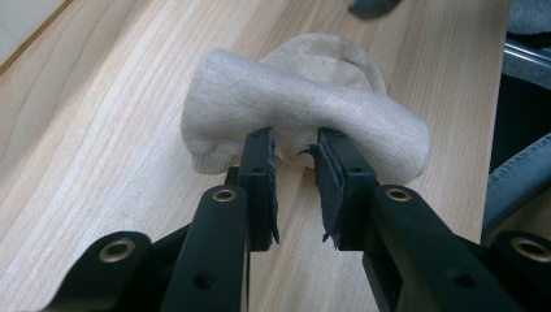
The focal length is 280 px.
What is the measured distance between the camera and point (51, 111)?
147mm

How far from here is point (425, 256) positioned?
0.054 meters

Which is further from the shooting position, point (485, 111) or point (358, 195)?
point (485, 111)

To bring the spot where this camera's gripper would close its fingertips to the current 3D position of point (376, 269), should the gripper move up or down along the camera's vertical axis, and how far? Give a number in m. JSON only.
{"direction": "down", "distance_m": 0.034}

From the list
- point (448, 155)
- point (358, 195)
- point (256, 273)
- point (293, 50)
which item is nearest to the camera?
point (358, 195)

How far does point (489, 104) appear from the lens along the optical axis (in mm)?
163

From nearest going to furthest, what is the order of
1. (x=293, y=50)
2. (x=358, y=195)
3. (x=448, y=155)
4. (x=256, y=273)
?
(x=358, y=195)
(x=293, y=50)
(x=256, y=273)
(x=448, y=155)

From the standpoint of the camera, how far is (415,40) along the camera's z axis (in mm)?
176

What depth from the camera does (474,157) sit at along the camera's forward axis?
15.2 centimetres

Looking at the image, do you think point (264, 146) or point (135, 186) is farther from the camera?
point (135, 186)

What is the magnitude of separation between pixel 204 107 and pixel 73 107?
0.340 feet

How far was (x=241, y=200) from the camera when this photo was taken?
0.070 meters

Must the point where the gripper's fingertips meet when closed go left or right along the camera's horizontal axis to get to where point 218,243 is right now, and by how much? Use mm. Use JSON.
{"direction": "left", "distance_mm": 16}

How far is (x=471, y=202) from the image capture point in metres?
0.143

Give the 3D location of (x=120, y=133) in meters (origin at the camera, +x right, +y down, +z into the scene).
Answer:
(-0.080, -0.012, 0.145)

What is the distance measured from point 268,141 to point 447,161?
4.43 inches

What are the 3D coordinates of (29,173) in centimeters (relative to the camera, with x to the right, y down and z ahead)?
(-11.9, 0.8, 13.5)

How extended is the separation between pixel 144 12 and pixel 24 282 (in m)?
0.154

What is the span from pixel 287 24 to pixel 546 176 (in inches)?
9.20

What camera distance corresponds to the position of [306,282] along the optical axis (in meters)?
0.126

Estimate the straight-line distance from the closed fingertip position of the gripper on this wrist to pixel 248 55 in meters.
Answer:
0.082

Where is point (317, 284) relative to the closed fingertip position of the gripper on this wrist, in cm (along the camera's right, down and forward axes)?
(1.4, 6.2, 1.9)

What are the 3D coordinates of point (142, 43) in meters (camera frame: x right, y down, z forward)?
(-0.078, -0.066, 0.164)

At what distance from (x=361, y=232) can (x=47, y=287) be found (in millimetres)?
133

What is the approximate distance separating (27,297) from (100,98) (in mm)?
97

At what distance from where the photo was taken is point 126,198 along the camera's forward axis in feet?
0.440
